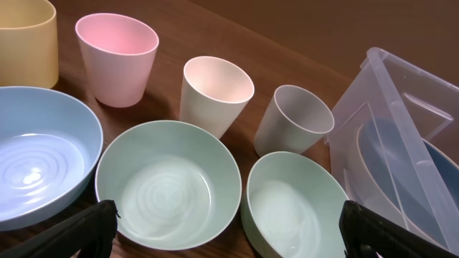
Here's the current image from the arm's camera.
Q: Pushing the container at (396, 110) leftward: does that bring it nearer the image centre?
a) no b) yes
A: b
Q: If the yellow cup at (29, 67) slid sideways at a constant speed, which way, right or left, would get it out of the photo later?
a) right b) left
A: a
